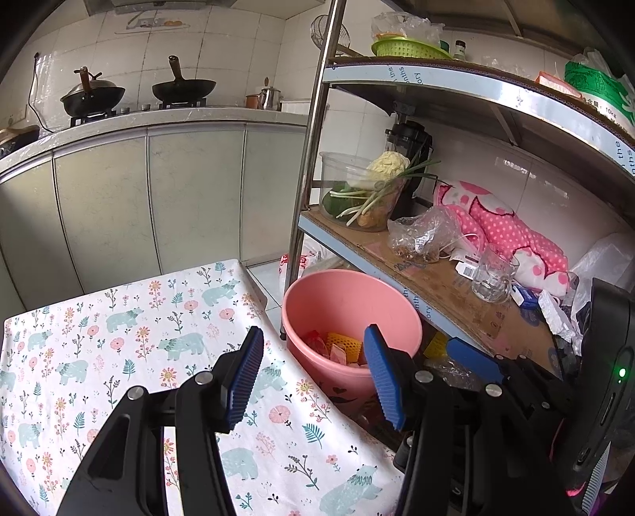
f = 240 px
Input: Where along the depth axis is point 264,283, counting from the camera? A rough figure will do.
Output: About 1177 millimetres.
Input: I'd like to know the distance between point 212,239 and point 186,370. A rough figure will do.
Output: About 862 millimetres.
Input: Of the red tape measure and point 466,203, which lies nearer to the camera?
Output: I can't tell, because I don't see any red tape measure.
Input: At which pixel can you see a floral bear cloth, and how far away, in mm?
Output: 131,337, 259 millimetres
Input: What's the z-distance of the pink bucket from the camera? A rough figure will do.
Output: About 465 millimetres.
